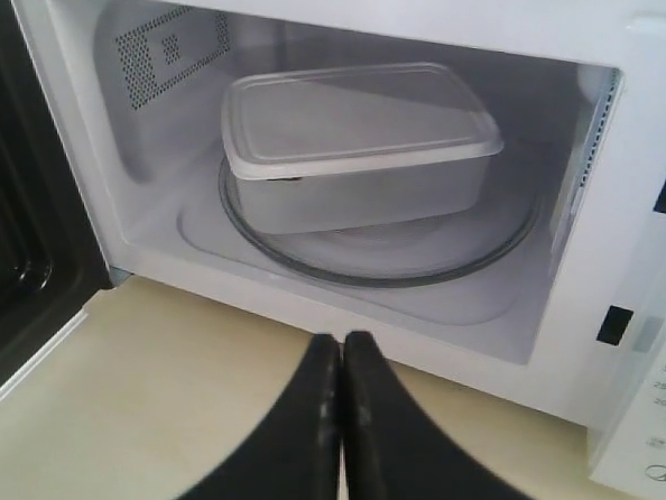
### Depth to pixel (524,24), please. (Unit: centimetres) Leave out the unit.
19.9

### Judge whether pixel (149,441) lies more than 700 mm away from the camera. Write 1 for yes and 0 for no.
0

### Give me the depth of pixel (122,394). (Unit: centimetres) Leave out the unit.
35.6

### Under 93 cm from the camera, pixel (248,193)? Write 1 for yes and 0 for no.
1

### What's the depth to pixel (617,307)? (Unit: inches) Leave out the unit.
10.2

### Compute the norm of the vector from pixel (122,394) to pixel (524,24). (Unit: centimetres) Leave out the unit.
30.8

